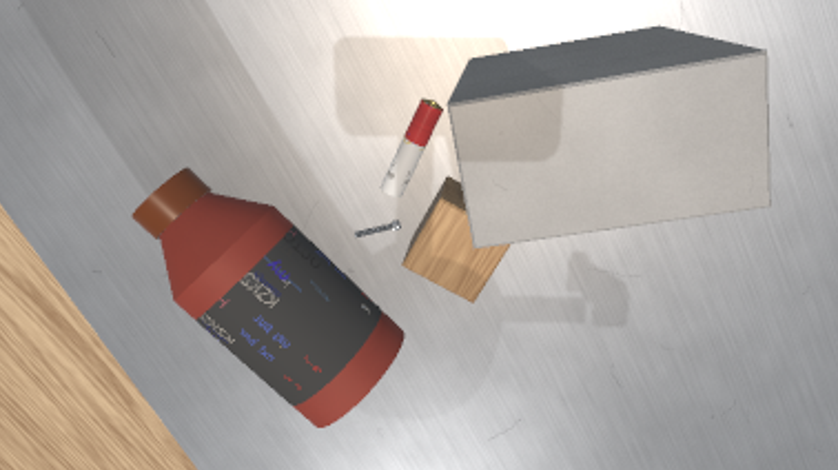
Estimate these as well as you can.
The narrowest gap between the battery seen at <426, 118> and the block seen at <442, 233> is 13 mm.
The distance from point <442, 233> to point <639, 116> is 117 mm.
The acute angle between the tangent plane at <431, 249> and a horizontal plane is 1 deg.
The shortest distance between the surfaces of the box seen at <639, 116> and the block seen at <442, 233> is 18 mm.
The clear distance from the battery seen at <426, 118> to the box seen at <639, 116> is 14 mm.
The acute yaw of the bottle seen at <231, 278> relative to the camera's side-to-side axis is 46 deg.
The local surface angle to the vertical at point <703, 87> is 90 deg.
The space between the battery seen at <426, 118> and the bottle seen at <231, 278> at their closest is 38 mm.
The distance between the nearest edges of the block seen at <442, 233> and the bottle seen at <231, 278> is 27 mm.
